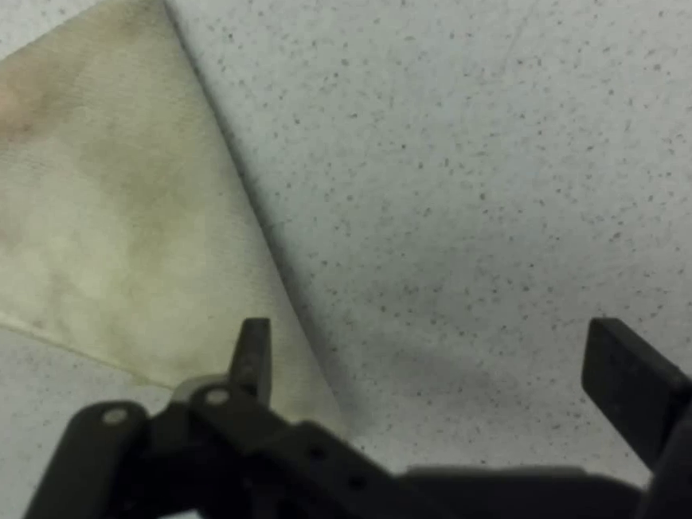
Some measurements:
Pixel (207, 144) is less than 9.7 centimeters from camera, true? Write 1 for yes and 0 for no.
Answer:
0
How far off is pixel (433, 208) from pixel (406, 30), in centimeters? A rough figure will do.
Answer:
roughly 7 centimeters
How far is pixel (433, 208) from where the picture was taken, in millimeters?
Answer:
Close to 231 millimeters.
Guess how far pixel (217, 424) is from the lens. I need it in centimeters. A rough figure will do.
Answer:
Roughly 11 centimeters from the viewpoint.
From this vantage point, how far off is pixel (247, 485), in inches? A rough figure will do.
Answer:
Approximately 4 inches.
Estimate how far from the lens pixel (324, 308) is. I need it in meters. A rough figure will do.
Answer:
About 0.25 meters from the camera.
